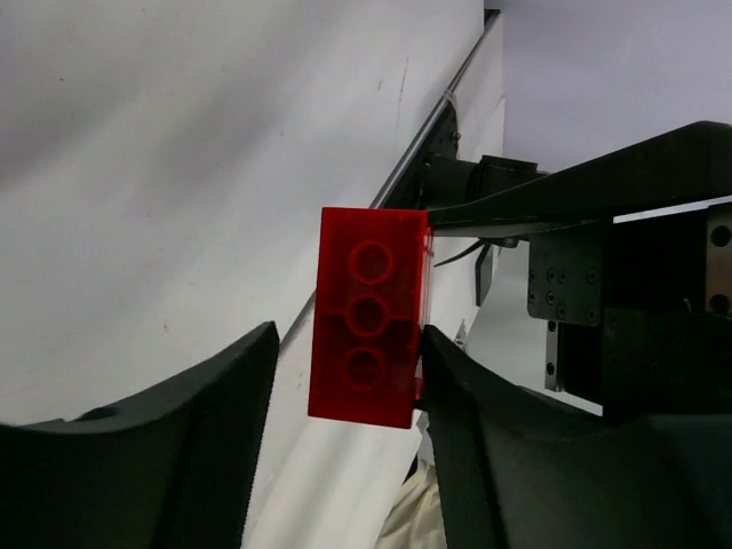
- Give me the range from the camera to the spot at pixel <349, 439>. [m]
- 0.576 m
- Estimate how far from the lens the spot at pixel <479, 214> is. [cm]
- 16.6 cm
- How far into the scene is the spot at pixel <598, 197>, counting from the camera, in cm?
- 14.1 cm
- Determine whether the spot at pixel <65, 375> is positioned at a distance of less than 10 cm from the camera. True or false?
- false
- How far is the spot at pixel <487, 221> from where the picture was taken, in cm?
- 16.4 cm
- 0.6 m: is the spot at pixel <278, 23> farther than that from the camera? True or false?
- false
